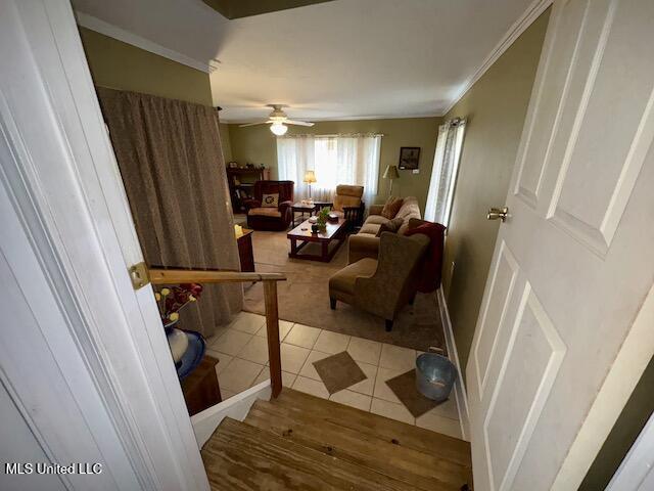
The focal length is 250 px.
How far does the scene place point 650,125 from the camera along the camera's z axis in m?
0.39

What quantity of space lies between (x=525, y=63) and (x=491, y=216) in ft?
3.20

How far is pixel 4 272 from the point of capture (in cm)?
38

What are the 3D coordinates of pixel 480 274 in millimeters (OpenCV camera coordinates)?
(1028, 195, 1690)

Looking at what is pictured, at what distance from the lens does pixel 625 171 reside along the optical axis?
43 centimetres

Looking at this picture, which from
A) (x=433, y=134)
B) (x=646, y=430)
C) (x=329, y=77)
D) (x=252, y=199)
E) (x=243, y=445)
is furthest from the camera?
(x=252, y=199)

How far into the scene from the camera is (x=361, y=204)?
5516 mm

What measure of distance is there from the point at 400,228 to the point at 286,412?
6.89 ft

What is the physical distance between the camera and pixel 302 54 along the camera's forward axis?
6.14 ft

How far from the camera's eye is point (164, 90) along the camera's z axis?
5.97 feet

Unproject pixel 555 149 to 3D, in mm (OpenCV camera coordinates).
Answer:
(625, -261, 692)

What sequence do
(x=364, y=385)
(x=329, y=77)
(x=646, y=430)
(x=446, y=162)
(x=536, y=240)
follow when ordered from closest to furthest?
1. (x=646, y=430)
2. (x=536, y=240)
3. (x=364, y=385)
4. (x=329, y=77)
5. (x=446, y=162)

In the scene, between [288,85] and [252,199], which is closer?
[288,85]

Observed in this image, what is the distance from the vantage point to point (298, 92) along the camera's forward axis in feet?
10.2

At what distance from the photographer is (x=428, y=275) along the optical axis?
2.61 metres

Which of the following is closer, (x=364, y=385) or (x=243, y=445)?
(x=243, y=445)

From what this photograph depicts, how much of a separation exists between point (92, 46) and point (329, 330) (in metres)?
2.56

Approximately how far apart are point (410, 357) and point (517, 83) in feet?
6.66

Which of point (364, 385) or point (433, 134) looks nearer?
point (364, 385)

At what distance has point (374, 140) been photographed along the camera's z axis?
5457 millimetres

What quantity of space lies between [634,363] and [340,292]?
2.21 meters

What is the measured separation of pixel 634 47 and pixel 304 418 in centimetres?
184

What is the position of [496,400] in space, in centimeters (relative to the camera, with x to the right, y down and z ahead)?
(58, 53, 86)
